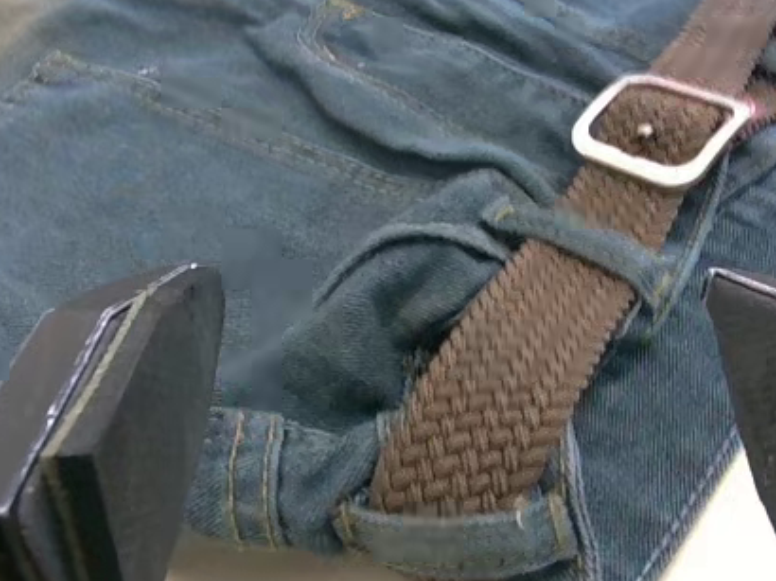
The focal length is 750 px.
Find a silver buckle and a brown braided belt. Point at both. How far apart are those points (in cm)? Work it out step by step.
Silver buckle: pixel (661, 175), depth ≈ 20.6 cm
Brown braided belt: pixel (476, 432), depth ≈ 15.3 cm
Difference in the image plane ≈ 8.3 cm
Depth difference = 20.6 − 15.3 = 5.3 cm
Distance = √(difference in the image plane² + depth difference²) = √(8.3² + 5.3²) = 9.8 cm
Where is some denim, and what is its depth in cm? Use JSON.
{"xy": [296, 63], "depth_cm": 27.2}
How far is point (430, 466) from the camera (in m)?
0.150
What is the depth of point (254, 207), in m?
0.231
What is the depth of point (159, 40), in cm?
28.5
